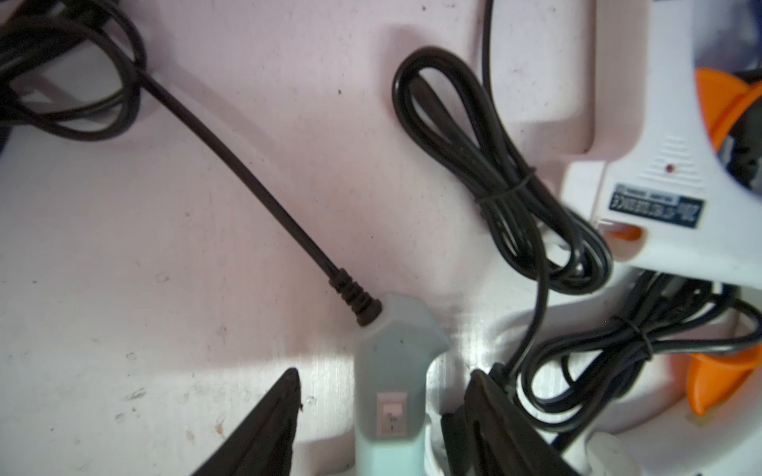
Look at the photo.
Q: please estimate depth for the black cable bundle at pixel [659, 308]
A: 109mm
